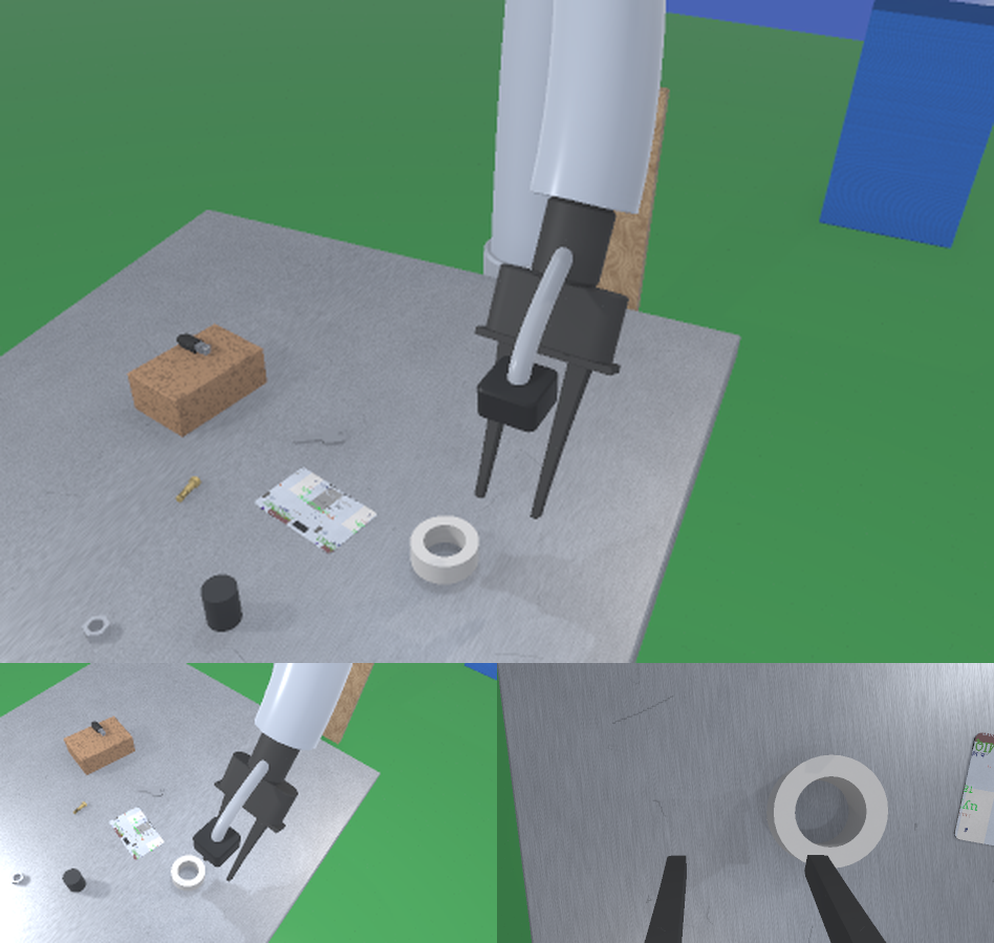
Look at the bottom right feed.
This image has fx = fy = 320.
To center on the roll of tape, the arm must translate right.
